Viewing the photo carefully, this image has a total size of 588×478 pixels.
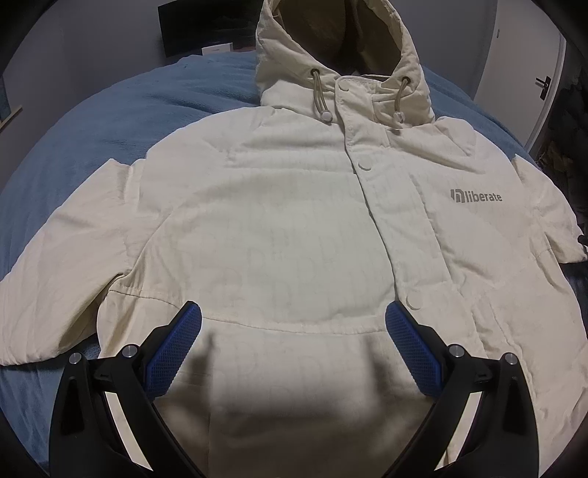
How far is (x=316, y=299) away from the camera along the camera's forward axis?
5.95 inches

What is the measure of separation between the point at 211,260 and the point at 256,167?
102 mm

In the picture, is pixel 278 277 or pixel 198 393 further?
pixel 278 277

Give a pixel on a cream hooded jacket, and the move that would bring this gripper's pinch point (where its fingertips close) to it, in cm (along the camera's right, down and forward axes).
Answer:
(294, 206), offset (0.0, -6.5, 6.3)

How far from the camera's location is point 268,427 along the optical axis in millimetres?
92

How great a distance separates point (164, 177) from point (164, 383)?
19.7 centimetres

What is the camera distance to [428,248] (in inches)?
6.85

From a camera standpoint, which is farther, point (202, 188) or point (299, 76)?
point (299, 76)

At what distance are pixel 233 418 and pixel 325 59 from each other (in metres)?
0.48

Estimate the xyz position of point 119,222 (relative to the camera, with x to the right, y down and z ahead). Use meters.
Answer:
(-0.153, -0.017, 0.155)

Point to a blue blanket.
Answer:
(120, 111)

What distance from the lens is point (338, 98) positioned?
237 millimetres

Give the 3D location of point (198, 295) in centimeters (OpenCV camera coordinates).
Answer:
(-6.9, 3.8, 14.8)

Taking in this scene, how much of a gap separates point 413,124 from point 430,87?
303mm

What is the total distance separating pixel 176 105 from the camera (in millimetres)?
319

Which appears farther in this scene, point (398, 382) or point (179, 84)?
point (179, 84)

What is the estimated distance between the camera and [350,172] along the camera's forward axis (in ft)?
0.73

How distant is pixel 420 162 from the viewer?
0.763 ft

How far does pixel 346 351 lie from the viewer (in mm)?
129

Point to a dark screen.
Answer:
(205,26)

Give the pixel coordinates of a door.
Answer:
[529,80]
